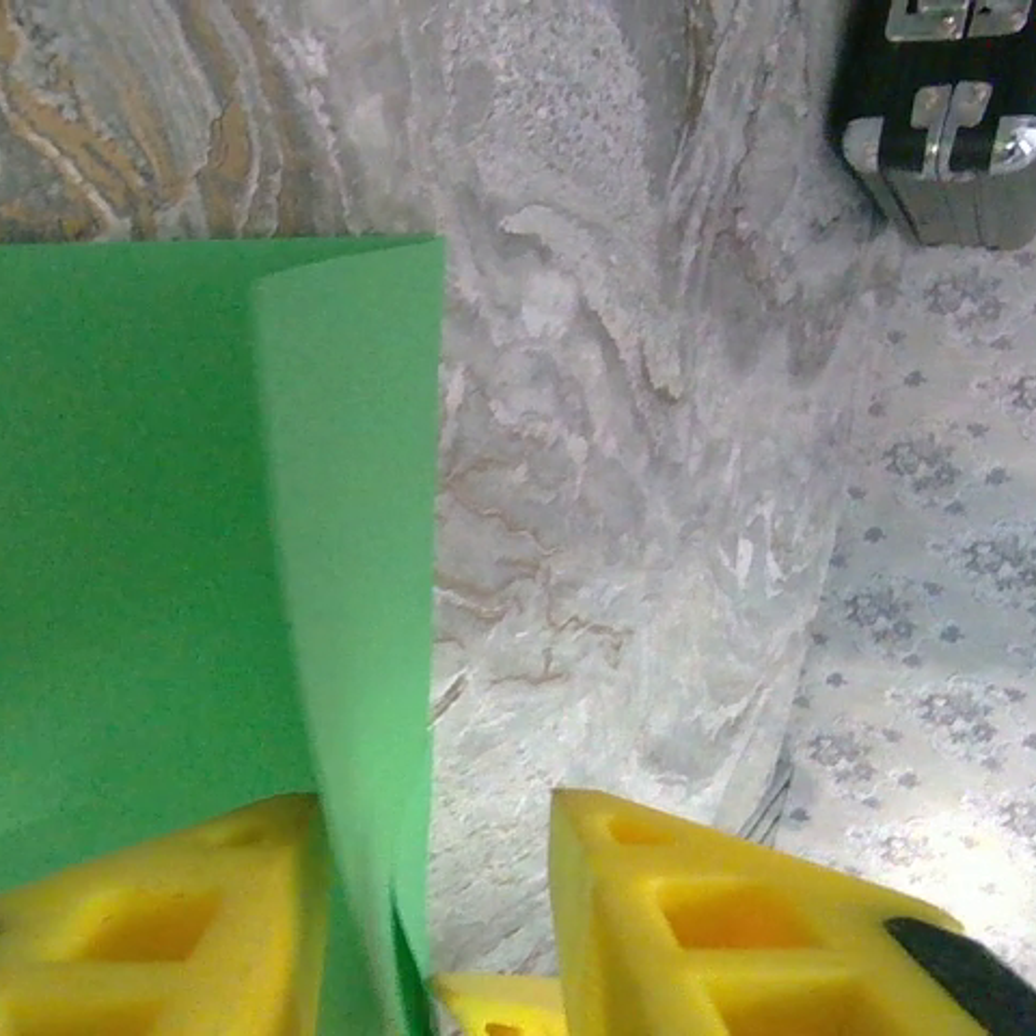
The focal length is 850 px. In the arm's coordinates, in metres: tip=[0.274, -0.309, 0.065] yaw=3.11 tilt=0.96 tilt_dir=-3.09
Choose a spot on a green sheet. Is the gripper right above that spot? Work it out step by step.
Green sheet: at (137, 469)
Where the gripper would land: (229, 733)
Offset right in the image ~ -0.005 m
Offset up in the image ~ 0.037 m
Image right, in the arm's axes = (cos(yaw), sin(yaw)) = (cos(3.11), sin(3.11)) = (-1.000, 0.032)
Image up, in the arm's axes = (-sin(yaw), cos(yaw)) = (-0.032, -1.000)
Move = offset right * image right + offset up * image up = -0.005 * (-1.000, 0.032) + 0.037 * (-0.032, -1.000) = (0.004, -0.037) m
New position = tip + move = (0.274, -0.309) + (0.004, -0.037) = (0.278, -0.346) m
Length of the move = sqrt(0.004**2 + (-0.037)**2) = 0.037 m
Lined up (within 0.02 m)? 0.037 >= 0.02, so no
